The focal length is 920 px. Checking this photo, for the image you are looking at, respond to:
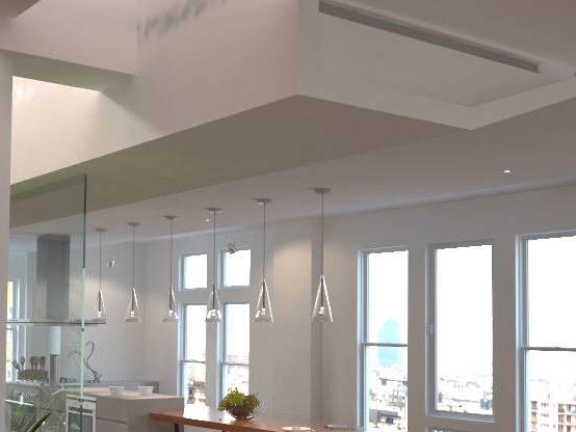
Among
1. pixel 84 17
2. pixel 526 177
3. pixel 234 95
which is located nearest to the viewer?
pixel 234 95

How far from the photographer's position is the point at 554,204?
26.1 feet

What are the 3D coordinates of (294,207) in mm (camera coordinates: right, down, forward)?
(57, -73, 7921)

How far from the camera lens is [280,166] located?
14.8ft

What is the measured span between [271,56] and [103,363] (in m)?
10.2

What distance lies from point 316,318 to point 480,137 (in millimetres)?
2214

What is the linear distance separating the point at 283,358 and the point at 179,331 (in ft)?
8.35

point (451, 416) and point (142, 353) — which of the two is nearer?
point (451, 416)

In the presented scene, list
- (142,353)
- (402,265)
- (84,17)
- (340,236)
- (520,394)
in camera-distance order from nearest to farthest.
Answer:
(84,17) → (520,394) → (402,265) → (340,236) → (142,353)

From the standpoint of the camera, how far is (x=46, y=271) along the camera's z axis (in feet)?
16.5

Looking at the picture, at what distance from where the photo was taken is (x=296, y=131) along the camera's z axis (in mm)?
3717

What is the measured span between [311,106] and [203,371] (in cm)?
925

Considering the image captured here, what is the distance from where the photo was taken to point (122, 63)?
4.01m

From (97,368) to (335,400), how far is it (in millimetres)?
4256

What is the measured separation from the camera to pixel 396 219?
943cm

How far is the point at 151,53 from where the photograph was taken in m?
3.96

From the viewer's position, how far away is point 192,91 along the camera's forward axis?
3.67 meters

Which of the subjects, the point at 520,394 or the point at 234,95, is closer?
the point at 234,95

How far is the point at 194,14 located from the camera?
370cm

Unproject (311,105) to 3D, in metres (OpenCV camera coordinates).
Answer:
(0.08, -0.39, 3.29)

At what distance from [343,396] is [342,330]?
70cm

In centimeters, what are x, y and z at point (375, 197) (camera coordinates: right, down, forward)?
(69, -14, 734)

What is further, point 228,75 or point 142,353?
point 142,353
